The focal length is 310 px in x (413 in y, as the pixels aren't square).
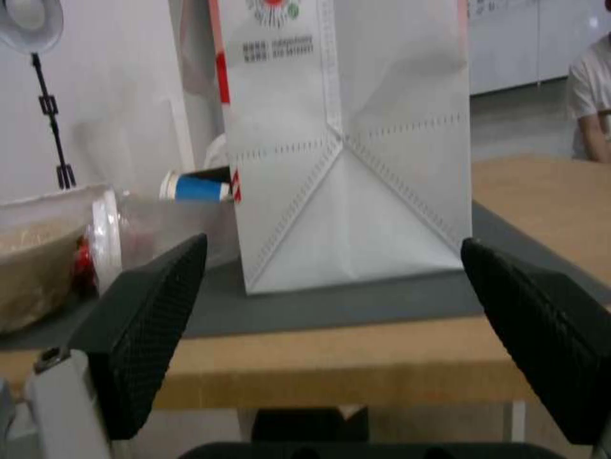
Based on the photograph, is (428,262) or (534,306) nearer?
(534,306)

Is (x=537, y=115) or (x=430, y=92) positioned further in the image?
(x=537, y=115)

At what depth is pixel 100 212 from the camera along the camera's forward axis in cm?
27.9

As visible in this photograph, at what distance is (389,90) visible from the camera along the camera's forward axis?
0.746 feet

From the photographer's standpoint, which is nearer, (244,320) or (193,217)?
(244,320)

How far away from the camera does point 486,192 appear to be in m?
0.42

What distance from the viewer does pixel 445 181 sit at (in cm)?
22.9

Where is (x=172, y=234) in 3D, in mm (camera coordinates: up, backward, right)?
(-2, -308, -135)

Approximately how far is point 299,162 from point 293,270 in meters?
0.07

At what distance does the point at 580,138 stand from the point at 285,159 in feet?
6.25

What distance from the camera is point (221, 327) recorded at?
222 millimetres

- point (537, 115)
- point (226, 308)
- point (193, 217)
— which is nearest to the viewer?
point (226, 308)

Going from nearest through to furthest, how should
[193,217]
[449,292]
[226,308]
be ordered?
1. [449,292]
2. [226,308]
3. [193,217]

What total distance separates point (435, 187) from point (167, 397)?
211 mm

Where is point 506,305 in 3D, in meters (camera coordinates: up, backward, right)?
(-0.017, -0.094, 0.061)

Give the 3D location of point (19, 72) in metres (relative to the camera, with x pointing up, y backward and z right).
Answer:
(0.342, -0.872, -0.824)

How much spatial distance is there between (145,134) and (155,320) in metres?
0.86

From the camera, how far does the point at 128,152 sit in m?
0.87

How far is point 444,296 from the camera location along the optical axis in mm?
202

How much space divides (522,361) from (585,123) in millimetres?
1941

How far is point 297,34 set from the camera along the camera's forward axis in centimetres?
23.2

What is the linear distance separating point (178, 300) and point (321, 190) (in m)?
0.17

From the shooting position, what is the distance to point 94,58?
832 millimetres
